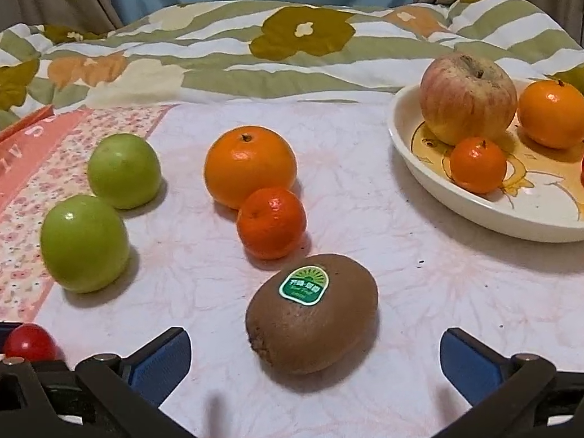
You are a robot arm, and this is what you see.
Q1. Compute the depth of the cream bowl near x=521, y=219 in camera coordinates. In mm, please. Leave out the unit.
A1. 200

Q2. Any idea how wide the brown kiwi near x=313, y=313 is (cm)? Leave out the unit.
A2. 6.0

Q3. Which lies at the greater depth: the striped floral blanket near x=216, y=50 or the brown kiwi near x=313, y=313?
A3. striped floral blanket

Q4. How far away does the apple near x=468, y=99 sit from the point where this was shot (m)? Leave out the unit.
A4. 0.251

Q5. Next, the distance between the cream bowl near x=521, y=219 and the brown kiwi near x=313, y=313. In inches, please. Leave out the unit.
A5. 4.7

